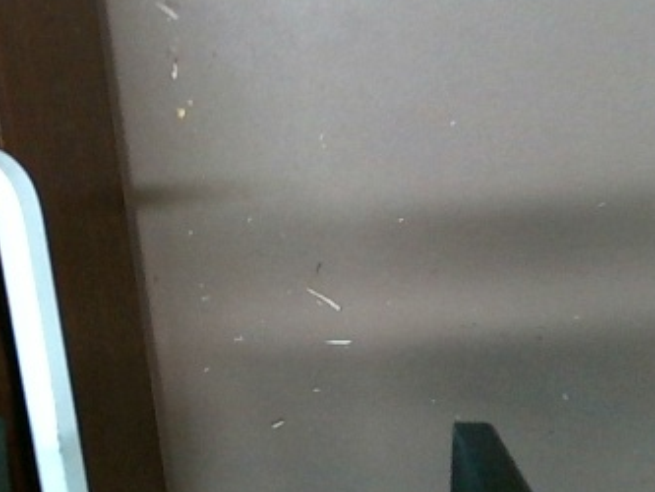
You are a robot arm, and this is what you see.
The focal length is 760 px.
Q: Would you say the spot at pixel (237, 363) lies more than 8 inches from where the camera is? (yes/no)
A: Yes
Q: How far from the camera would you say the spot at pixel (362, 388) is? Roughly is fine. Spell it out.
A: Fourteen inches
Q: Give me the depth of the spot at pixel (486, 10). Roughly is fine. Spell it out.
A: Twelve inches
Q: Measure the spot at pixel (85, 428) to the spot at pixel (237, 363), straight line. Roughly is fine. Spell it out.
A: Four inches
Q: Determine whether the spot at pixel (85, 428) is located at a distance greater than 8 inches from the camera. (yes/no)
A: Yes
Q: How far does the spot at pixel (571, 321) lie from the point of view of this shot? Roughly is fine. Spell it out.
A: Thirteen inches
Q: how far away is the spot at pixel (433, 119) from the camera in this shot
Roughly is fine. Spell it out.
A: Thirteen inches
